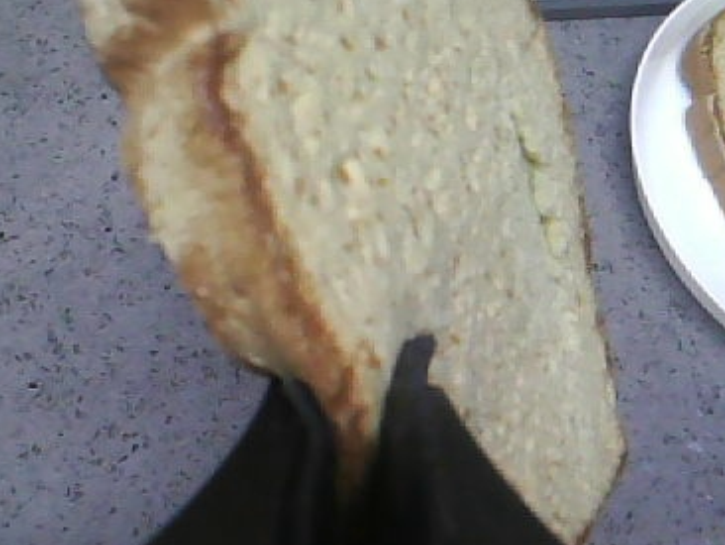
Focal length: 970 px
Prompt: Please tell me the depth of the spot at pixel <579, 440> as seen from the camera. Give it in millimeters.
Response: 170mm

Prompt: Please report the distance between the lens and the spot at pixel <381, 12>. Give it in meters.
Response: 0.128m

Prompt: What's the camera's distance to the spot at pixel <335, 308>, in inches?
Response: 4.3in

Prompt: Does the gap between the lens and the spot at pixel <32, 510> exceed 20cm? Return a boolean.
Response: true

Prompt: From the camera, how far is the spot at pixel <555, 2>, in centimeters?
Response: 37.4cm

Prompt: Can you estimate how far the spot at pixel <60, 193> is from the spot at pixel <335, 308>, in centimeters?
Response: 23.5cm

